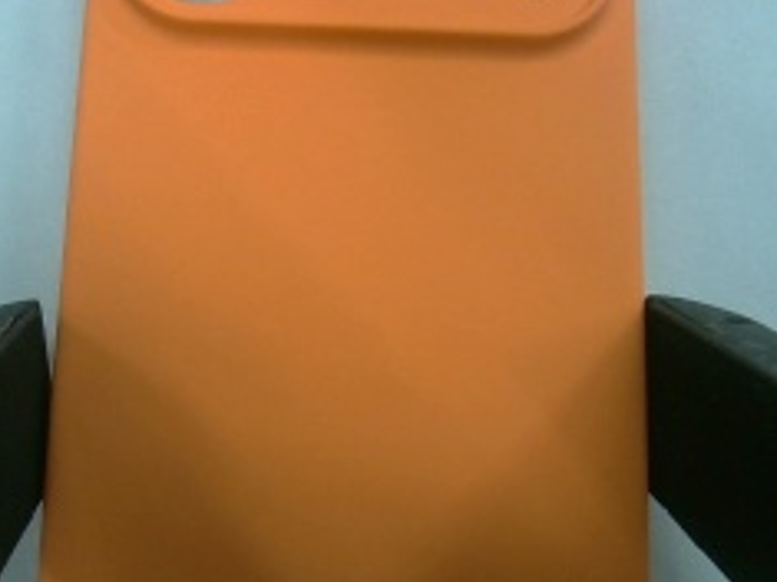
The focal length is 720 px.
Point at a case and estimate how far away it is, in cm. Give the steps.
Position in the image: (348, 368)
Edges: (57, 353), (643, 353)
Size in pixels = 643 - 57 = 586 px
Physical size ~ 6.8 cm
Distance from the camera = focal length * physical size / size in pixels = 720 * 6.8 / 586 = 8.4 cm
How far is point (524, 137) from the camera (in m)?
0.086
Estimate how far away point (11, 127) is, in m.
0.105
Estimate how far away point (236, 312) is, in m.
0.083
